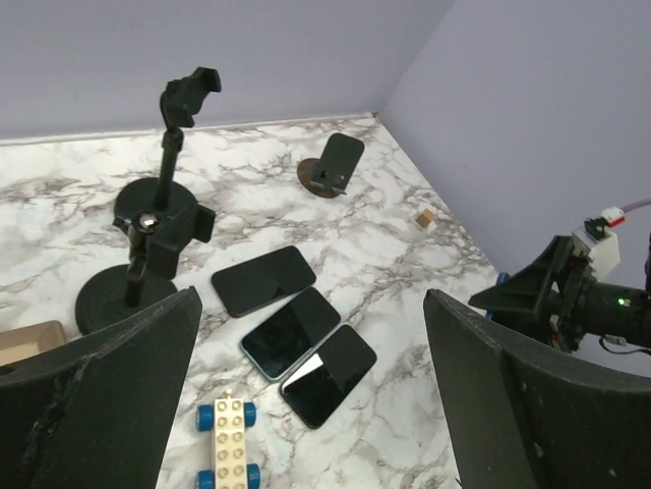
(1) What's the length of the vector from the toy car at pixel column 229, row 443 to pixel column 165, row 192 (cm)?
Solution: 31.5 centimeters
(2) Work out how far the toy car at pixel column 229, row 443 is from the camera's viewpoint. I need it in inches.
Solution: 16.2 inches
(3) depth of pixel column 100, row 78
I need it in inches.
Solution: 20.8 inches
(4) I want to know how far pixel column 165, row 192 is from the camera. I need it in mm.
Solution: 516 millimeters
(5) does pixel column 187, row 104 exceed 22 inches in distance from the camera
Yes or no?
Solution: no
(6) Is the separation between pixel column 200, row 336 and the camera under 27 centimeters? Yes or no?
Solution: no
